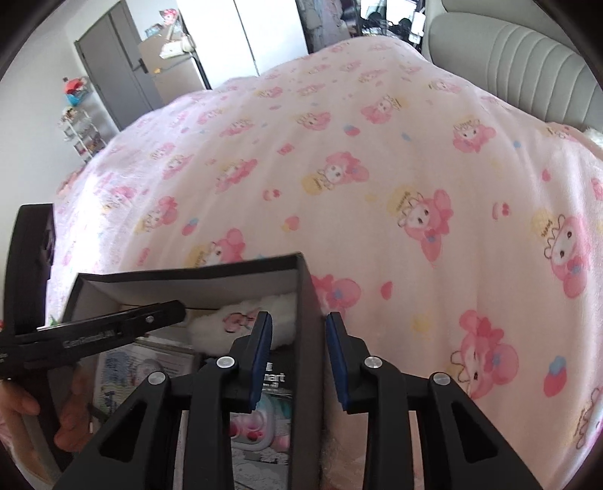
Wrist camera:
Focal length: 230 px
The distance between the lens and the black product box at 275,381 is 15.9 centimeters.
The distance from the camera to the pink cartoon-print blanket at 377,170 is 28.3 centimeters.
Between the white plush toy at 245,324 and point 219,75, the one closer to the camera is the white plush toy at 245,324.
